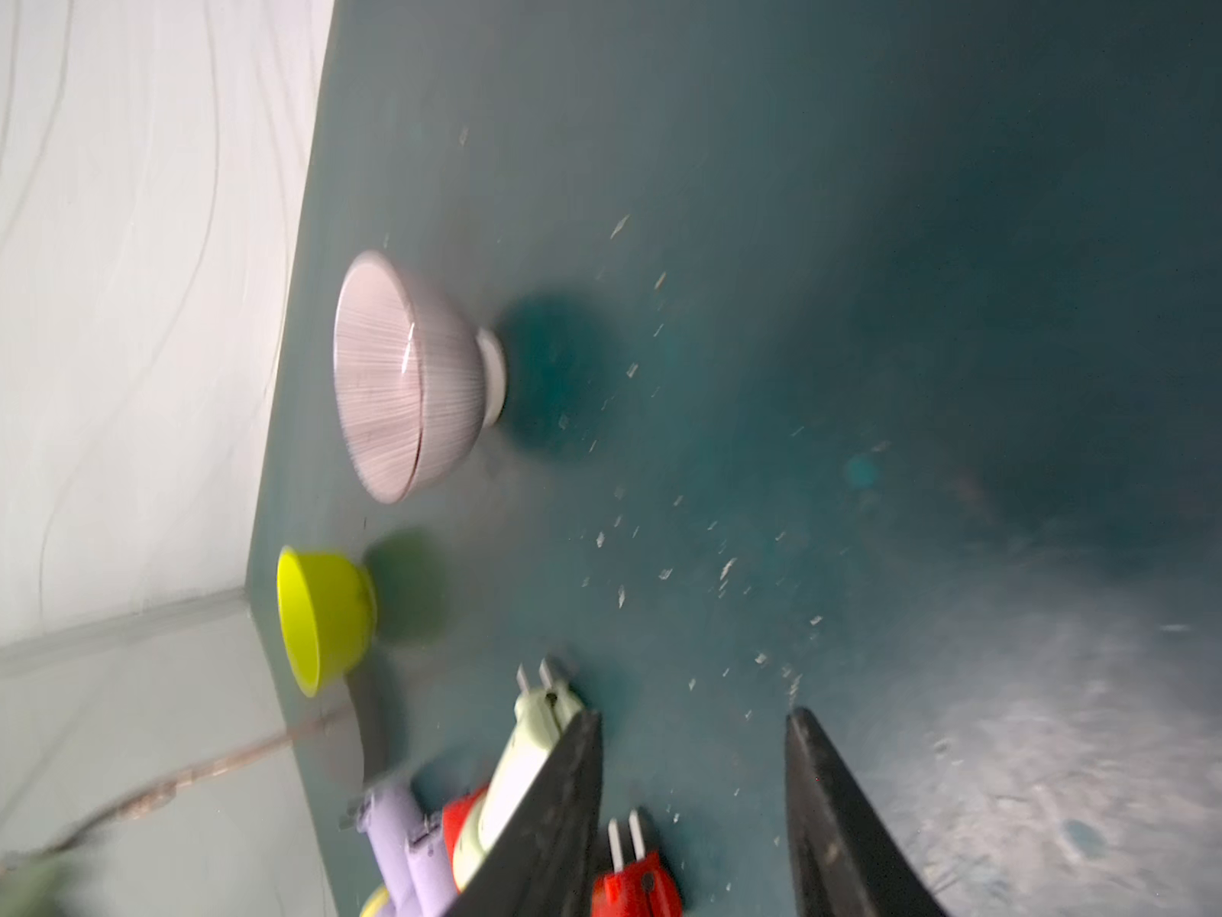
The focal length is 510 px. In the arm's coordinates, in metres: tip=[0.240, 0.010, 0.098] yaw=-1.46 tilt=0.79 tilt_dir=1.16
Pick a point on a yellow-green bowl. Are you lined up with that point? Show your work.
Yellow-green bowl: pixel (326, 594)
Where the gripper would land if it went straight down: (872, 599)
Error right in the picture: about -0.425 m
Error up in the picture: about -0.094 m
Picture right, in the arm's axes = (cos(yaw), sin(yaw)) = (cos(-1.46), sin(-1.46)) = (0.111, -0.994)
Picture up, in the arm's axes = (-sin(yaw), cos(yaw)) = (0.994, 0.111)
Move = error right * picture right + error up * picture up = -0.425 * (0.111, -0.994) + (-0.094) * (0.994, 0.111) = (-0.141, 0.412) m
New position = tip + move = (0.240, 0.010) + (-0.141, 0.412) = (0.099, 0.422) m
Length of the move = sqrt((-0.141)^2 + 0.412^2) = 0.435 m
Lined up (within 0.02 m)? 0.435 >= 0.02, so no
